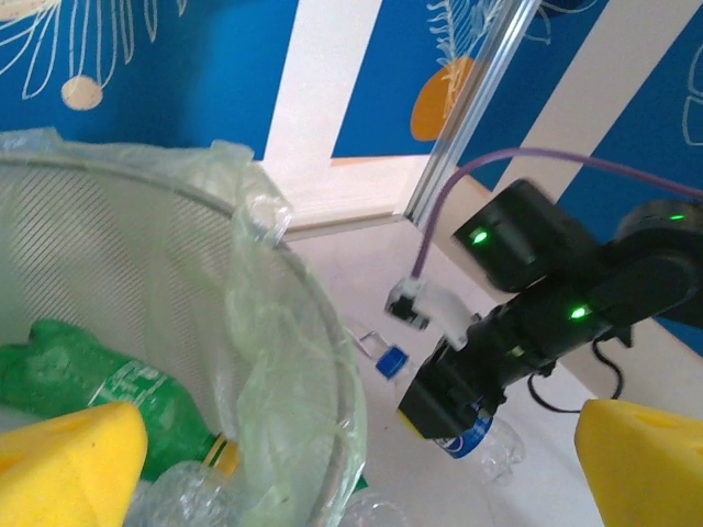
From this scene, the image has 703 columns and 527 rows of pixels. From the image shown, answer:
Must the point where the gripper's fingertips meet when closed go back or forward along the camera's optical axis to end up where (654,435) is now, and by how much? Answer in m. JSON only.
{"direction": "back", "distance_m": 0.021}

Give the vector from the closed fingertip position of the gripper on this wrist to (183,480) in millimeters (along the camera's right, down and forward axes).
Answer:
(-85, 73, 118)

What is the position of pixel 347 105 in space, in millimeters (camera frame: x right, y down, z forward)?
(-7, -239, 655)

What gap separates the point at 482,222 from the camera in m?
0.30

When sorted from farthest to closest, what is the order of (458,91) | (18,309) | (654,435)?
(458,91), (18,309), (654,435)

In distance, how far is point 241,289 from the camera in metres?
0.22

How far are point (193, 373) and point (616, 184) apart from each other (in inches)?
26.00

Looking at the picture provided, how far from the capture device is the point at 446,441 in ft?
1.21

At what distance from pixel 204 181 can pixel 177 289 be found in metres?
0.08

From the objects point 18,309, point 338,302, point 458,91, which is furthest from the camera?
point 458,91

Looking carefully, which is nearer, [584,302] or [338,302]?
[584,302]

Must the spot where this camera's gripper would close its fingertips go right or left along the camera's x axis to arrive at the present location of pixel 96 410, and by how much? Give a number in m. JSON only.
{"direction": "left", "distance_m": 0.053}

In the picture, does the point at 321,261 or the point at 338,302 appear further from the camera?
the point at 321,261

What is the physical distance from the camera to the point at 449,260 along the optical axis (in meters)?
0.83

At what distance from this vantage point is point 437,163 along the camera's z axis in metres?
0.87

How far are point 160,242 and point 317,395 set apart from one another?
0.505 ft

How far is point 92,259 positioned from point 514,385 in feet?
1.86

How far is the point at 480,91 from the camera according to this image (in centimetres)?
77.3

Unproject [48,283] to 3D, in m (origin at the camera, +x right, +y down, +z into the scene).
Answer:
(-0.188, 0.013, 0.264)

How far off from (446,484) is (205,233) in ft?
1.28

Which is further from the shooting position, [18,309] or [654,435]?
[18,309]

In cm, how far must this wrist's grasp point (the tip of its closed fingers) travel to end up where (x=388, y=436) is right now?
43.9

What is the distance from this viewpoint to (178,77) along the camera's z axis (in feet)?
1.57

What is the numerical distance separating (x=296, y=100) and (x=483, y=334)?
418mm

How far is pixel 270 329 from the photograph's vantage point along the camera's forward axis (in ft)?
0.70

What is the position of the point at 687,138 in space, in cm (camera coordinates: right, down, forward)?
(46.0, -17.1, 58.8)

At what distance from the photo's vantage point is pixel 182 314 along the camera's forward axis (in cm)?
29.4
